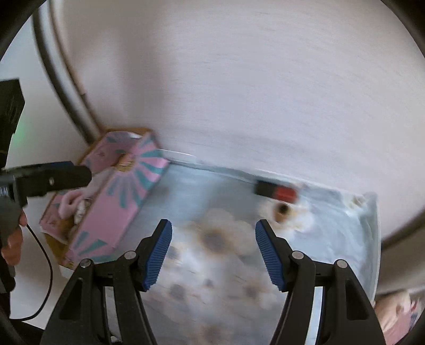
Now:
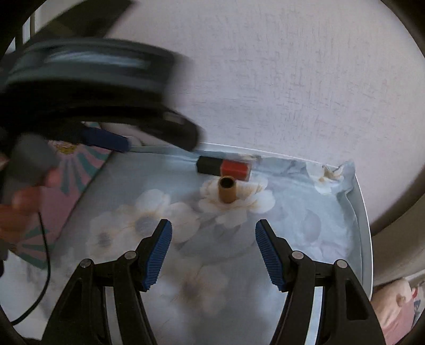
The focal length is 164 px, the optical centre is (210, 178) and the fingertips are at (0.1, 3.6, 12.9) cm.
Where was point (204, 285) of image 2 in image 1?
[263, 288]
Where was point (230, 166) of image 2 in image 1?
[282, 191]
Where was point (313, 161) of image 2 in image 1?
[345, 191]
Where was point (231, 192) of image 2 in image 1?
[283, 213]
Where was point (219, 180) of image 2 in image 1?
[274, 202]
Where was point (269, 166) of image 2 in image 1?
[312, 193]
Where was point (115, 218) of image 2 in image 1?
[181, 233]
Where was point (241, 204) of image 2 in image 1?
[290, 224]
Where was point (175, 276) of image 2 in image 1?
[240, 282]
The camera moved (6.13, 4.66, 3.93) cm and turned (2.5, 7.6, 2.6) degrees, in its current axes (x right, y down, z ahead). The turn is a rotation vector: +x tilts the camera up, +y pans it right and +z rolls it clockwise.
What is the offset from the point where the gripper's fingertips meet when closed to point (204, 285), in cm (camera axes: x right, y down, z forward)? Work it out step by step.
In image 1: (263, 288)
Lens distortion: too large to triangulate
Estimated depth: about 14.5 cm
Right of the camera: about -0.6 cm
Down from the camera: about 11.2 cm
Offset = (right, down, depth) - fingertips = (-0.6, 11.2, 14.5) - (0.1, 3.6, 12.9) = (-0.7, 7.6, 1.6) cm
Between the fingers? no
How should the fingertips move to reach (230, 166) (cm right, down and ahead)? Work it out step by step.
In image 1: (282, 191)
Lens distortion: small
With the camera's turn undone = (282, 191) rotated by (-2.5, -7.6, -2.6) degrees = (258, 195)
Shift in y = 195 - 166 = 29 px
Pixels from centre = 195 - 178 = 17 px
Depth = (focal length * move down - pixels from centre * move ahead) / shift = (164 * 4.66 - 17 * 3.93) / 29 = (764.24 - 66.81) / 29 = 697.43 / 29 = 24.0 cm
Right of the camera = (x - centre x) * depth / focal length = (230 - 210) * 24.0 / 164 = 2.9 cm
Down from the camera = (y - centre y) * depth / focal length = (166 - 178) * 24.0 / 164 = -1.8 cm
Offset = (right, down, depth) - fingertips = (2.9, -1.8, 24.0) - (0.1, 3.6, 12.9) = (2.8, -5.4, 11.1) cm
Between the fingers? no
